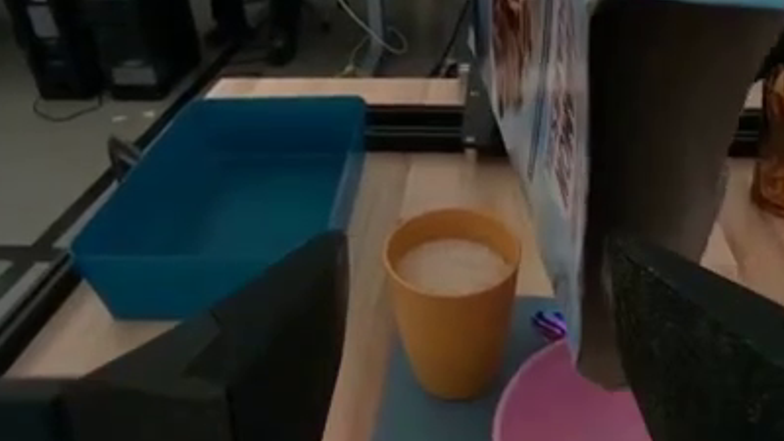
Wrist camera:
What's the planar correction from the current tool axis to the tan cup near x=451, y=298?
Go 0.1 cm right and 13.1 cm down.
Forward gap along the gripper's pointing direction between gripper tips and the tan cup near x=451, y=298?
Looks like 19.4 cm.
